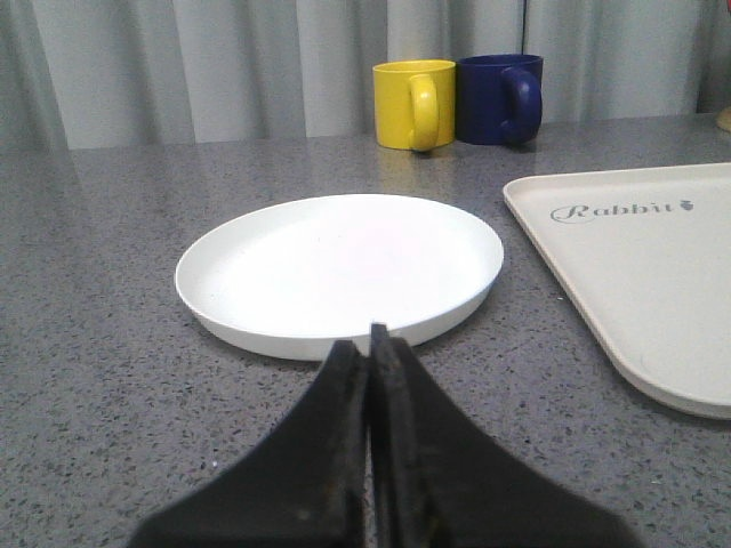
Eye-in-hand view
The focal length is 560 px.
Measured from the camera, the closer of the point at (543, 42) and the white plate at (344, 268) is the white plate at (344, 268).
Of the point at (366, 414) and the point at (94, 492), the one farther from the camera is the point at (94, 492).
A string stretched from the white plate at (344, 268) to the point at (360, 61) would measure 0.394 m.
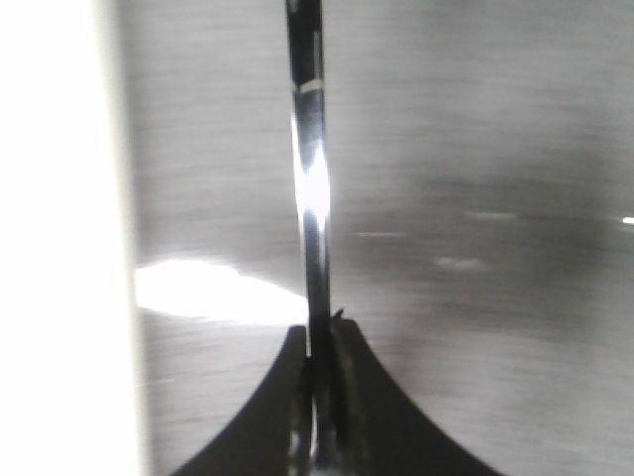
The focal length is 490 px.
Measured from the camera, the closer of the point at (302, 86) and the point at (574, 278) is the point at (302, 86).
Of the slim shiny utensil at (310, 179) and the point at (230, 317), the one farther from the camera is the point at (230, 317).
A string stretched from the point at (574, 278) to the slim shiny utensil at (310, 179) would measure 0.134 m.
